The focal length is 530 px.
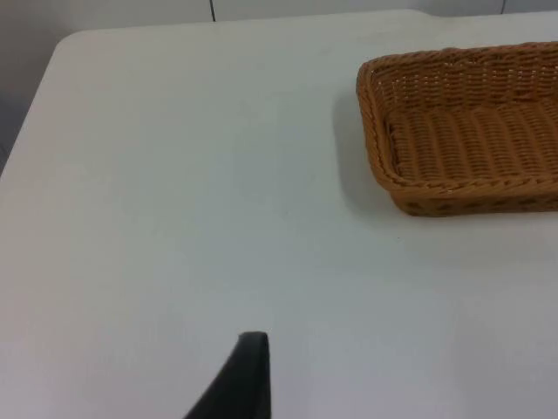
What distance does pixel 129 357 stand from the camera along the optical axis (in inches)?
16.67

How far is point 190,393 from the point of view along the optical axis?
0.40 metres

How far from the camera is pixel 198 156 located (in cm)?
57.5

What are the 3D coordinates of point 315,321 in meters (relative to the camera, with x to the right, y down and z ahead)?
(0.027, 0.084, 0.437)

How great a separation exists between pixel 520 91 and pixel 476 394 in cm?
35.7

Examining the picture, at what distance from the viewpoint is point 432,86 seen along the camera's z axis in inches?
23.14

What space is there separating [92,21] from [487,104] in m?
0.53

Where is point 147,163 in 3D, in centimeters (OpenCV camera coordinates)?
(-14.3, -5.9, 57.1)

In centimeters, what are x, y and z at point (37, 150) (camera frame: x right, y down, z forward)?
(-26.9, -7.5, 59.3)

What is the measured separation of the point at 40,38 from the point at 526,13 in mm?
671

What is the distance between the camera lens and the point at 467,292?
448mm

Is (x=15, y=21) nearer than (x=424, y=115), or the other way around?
(x=424, y=115)

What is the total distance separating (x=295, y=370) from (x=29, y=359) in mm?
210

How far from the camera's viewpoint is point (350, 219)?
50.7cm

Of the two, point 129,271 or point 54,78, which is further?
point 54,78

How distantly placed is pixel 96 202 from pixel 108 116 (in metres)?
0.14

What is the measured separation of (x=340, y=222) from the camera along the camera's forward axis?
19.93 inches

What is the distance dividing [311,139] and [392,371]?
0.28 meters

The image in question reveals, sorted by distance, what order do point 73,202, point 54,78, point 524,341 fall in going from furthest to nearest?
1. point 54,78
2. point 73,202
3. point 524,341

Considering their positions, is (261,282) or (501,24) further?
(501,24)

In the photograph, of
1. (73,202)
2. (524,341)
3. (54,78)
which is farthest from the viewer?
(54,78)

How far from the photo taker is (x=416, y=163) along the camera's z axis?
546 millimetres

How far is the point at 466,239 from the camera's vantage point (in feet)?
1.59
